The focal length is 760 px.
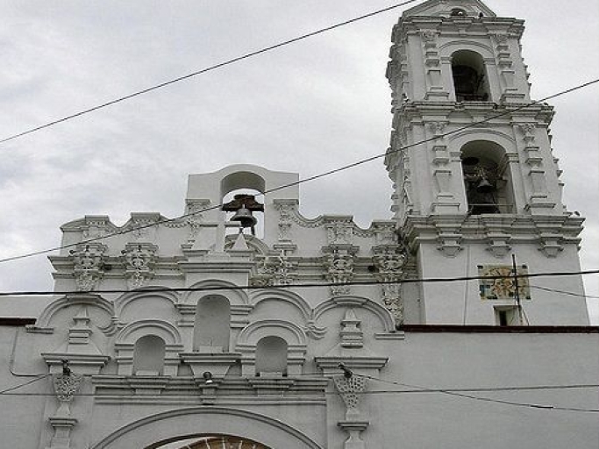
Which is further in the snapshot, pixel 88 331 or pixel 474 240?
pixel 474 240

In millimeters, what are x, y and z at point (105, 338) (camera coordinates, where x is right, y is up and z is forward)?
(-3148, -1859, 12358)

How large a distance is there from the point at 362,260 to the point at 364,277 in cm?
49

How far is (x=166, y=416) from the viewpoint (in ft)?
38.5

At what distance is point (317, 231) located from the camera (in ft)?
69.2

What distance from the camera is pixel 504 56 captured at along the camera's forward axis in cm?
2477

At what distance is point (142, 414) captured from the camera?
11.7 meters

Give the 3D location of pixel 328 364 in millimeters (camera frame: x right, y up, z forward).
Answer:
(459, -2221, 12078)

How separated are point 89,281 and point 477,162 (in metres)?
12.2

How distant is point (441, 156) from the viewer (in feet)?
72.5

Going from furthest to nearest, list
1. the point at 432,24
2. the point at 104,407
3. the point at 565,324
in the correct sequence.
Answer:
the point at 432,24 → the point at 565,324 → the point at 104,407

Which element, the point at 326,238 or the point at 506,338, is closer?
the point at 506,338

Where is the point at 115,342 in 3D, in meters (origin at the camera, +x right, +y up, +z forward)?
(-2.97, -1.90, 12.26)

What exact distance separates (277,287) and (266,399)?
1947 millimetres

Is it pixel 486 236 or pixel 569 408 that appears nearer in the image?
pixel 569 408

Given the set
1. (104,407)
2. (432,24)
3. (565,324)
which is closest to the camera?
(104,407)

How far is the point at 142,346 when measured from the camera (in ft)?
41.5

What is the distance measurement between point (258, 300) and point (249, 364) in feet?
3.63

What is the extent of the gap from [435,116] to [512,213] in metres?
3.90

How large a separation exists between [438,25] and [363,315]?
15595 millimetres

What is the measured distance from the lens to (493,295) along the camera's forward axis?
19.5 metres

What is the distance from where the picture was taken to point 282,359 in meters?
12.5

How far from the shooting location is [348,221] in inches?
835
